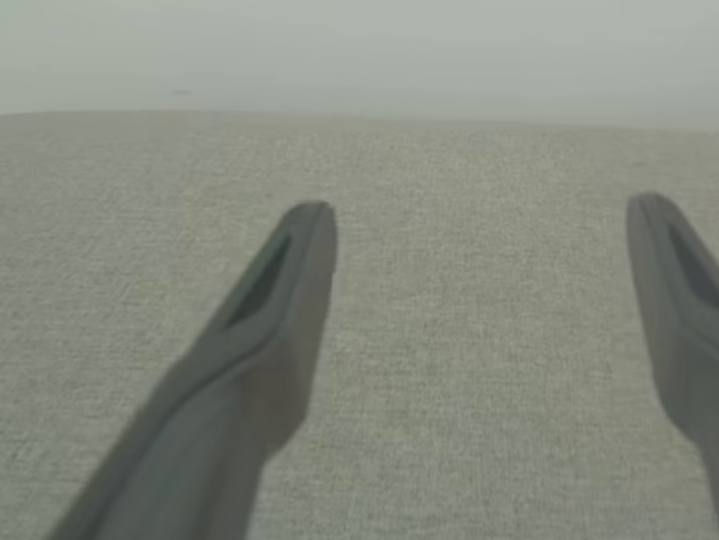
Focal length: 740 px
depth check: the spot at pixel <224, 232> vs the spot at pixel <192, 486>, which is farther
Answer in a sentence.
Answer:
My answer is the spot at pixel <224, 232>.
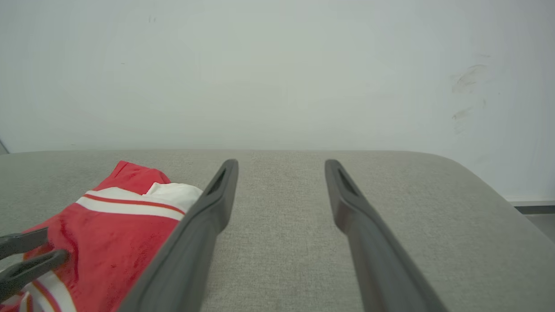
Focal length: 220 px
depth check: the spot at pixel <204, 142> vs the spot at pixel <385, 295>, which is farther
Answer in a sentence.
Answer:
My answer is the spot at pixel <204, 142>.
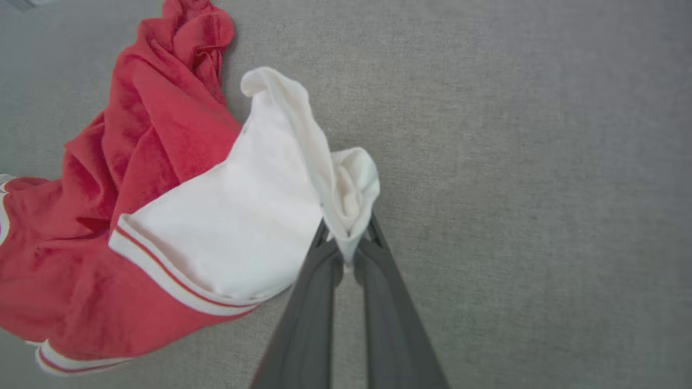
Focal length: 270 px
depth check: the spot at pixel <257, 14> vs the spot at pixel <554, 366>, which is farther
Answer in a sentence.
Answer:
My answer is the spot at pixel <257, 14>.
